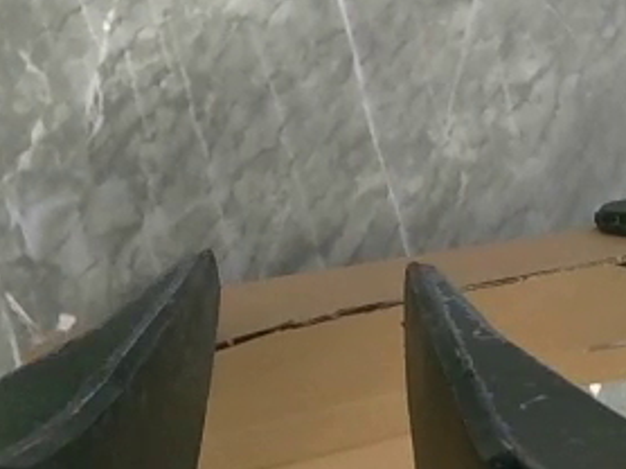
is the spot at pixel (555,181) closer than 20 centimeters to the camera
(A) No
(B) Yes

(A)

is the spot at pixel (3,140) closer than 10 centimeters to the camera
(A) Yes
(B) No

(B)

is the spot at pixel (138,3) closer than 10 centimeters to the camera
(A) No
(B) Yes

(A)

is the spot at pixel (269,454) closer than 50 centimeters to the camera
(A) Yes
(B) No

(A)

